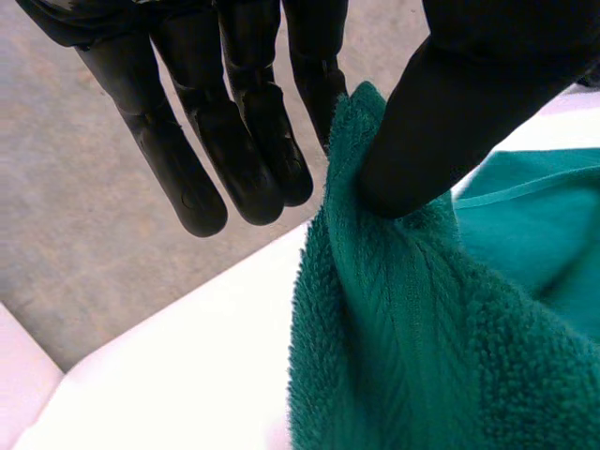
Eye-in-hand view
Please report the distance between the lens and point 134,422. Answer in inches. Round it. 15 in
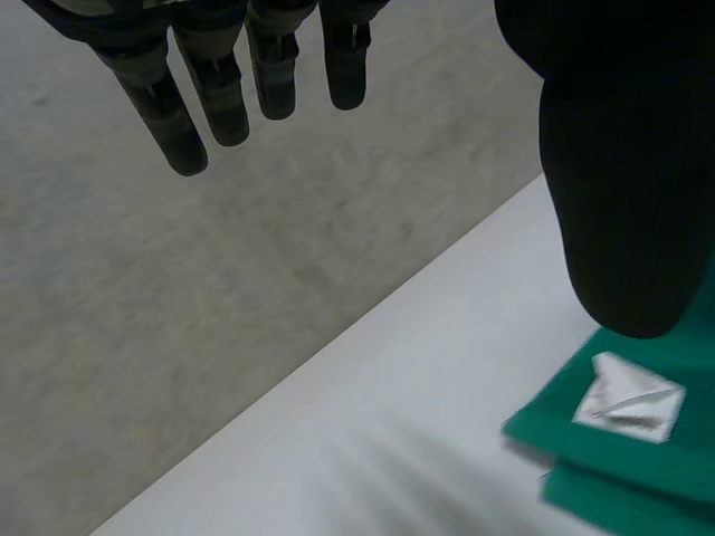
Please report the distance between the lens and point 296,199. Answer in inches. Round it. 27 in
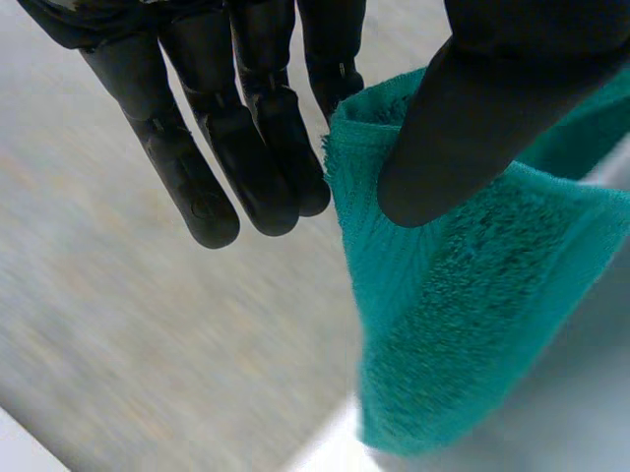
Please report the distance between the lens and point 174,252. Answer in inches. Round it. 22 in
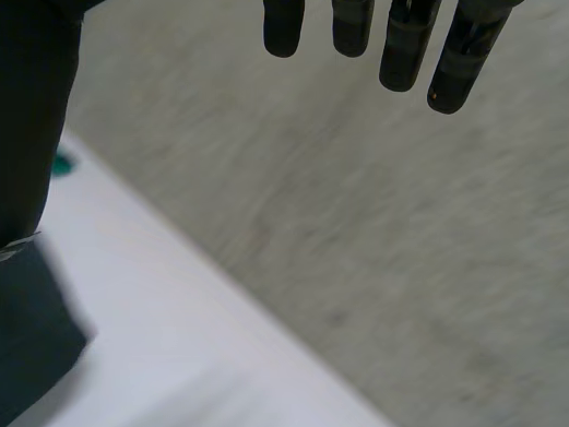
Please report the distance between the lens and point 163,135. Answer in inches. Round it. 29 in
